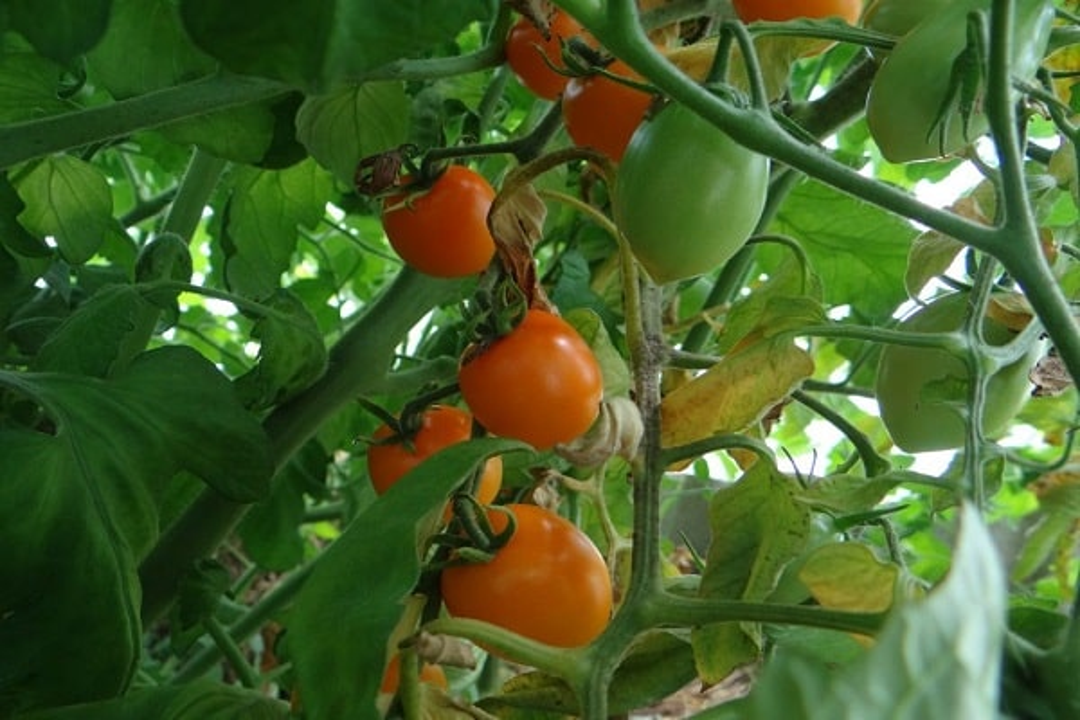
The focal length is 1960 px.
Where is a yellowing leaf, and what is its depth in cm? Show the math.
Pixel: (733, 391)
Endpoints: (661, 432), (807, 353)
Span in the image = √((807 − 661)² + (432 − 353)²) = 166 px
Physical span ≈ 4.8 cm
Distance from the camera = focal length × physical span / span in the image = 1960 × 4.8 / 166 = 56.7 cm
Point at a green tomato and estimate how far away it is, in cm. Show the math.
Pixel: (686, 195)
Endpoints: (681, 278), (692, 112)
Span in the image = √((692 − 681)² + (278 − 112)²) = 166 px
Physical span ≈ 4.4 cm
Distance from the camera = focal length × physical span / span in the image = 1960 × 4.4 / 166 = 52.0 cm
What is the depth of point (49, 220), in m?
0.758
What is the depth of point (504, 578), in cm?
54.1
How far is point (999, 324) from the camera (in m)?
0.607
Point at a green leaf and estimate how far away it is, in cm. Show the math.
Pixel: (747, 560)
Endpoints: (711, 681), (773, 467)
Span in the image = √((773 − 711)² + (681 − 467)²) = 223 px
Physical span ≈ 6.3 cm
Distance from the camera = focal length × physical span / span in the image = 1960 × 6.3 / 223 = 55.4 cm
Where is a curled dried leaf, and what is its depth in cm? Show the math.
Pixel: (519, 238)
Endpoints: (510, 182), (531, 306)
Span in the image = √((531 − 510)² + (306 − 182)²) = 126 px
Physical span ≈ 3.8 cm
Distance from the camera = focal length × physical span / span in the image = 1960 × 3.8 / 126 = 59.1 cm
